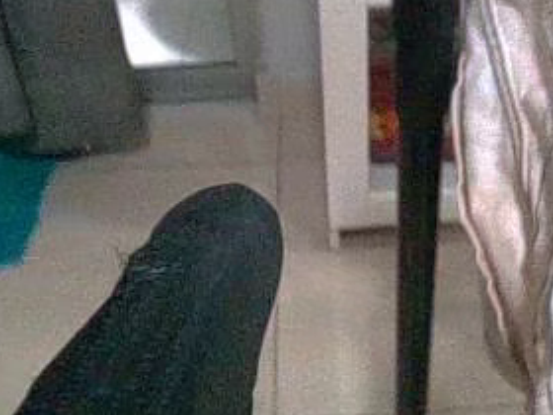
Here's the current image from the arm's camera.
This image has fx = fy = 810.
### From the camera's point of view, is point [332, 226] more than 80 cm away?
yes

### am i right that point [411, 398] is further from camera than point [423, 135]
yes

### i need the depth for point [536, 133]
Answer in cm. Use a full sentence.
Point [536, 133] is at a depth of 28.9 cm.

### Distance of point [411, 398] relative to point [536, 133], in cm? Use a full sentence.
Point [536, 133] and point [411, 398] sit about 31.8 cm from each other.

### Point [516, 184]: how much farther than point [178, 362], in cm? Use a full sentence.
From the viewpoint, point [516, 184] is farther than point [178, 362] by approximately 22.9 cm.

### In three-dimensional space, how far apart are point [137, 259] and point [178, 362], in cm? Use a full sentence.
The 3D distance between point [137, 259] and point [178, 362] comes to 1.9 cm.

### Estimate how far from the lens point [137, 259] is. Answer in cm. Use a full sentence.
The depth at point [137, 259] is 8.5 cm.

